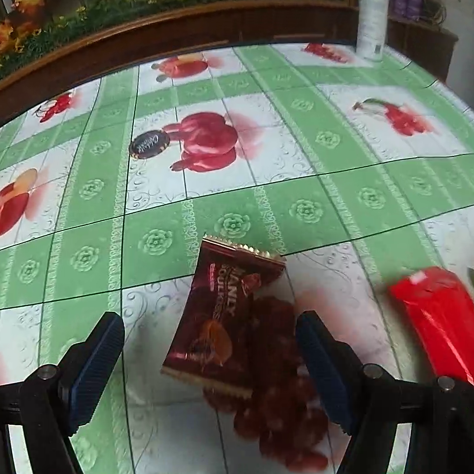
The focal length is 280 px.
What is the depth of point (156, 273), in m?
0.161
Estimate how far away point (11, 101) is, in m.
0.818
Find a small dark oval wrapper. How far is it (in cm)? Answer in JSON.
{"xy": [149, 143], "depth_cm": 23.1}
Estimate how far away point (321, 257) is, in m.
0.152
